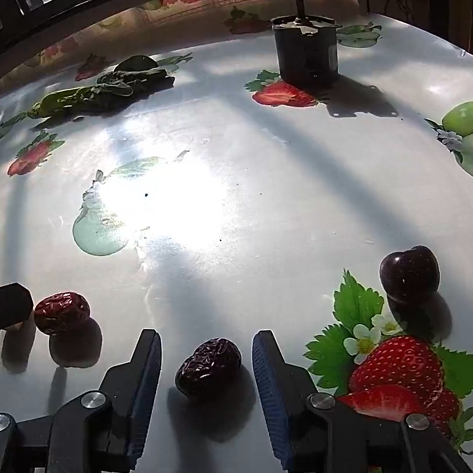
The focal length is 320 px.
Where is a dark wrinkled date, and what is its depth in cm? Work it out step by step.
Location: (208, 369)
Endpoints: (192, 353), (227, 387)
Apparent size = √((227 − 192)² + (387 − 353)²) = 49 px
Actual size ≈ 1.9 cm
Distance = focal length × actual size ÷ apparent size = 320 × 1.9 ÷ 49 = 12.4 cm
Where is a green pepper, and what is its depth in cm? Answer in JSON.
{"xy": [97, 94], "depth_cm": 31.2}
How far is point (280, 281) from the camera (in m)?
0.147
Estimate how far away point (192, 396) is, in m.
0.115
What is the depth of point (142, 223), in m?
0.193
